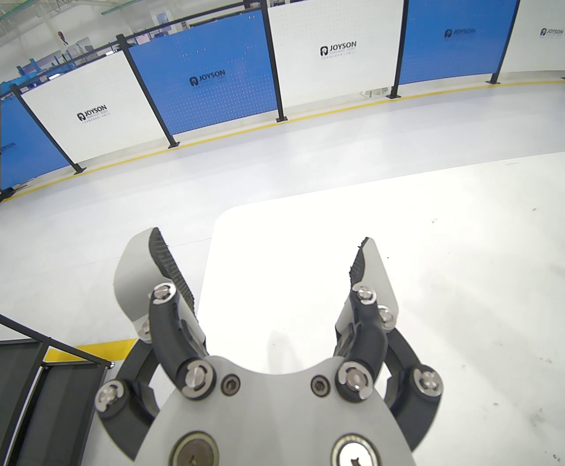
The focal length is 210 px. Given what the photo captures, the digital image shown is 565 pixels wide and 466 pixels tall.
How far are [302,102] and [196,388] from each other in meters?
3.110

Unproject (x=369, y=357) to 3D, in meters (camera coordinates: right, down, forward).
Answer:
(0.032, 0.041, 0.071)

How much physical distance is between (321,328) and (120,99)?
326.0 cm

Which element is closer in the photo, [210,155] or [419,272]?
[419,272]

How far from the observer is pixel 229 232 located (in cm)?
40.9

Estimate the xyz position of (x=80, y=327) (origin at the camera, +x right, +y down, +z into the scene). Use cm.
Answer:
(-121.5, 55.2, 124.0)

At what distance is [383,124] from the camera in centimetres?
224.6

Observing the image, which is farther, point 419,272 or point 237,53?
point 237,53

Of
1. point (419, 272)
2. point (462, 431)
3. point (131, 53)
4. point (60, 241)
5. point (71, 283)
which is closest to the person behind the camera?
point (462, 431)

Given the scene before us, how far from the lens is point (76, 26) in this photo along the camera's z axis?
9.260ft

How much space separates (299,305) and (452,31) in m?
3.728

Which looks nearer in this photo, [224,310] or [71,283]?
[224,310]

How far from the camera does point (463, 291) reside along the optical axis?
0.258 metres

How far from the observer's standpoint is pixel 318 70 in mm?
2369

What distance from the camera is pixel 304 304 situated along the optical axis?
287 millimetres

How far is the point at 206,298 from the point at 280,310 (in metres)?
0.117

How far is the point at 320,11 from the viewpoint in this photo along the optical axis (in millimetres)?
1974

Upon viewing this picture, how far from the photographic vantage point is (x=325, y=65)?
2338 mm

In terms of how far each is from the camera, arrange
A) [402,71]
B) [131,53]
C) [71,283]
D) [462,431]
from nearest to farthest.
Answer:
[462,431] < [71,283] < [131,53] < [402,71]

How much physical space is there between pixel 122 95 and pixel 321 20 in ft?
7.622

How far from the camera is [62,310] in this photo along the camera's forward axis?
1.335 meters

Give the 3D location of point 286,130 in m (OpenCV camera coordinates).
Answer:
(0.135, -1.308, 2.526)

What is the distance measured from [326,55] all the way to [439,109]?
1430mm
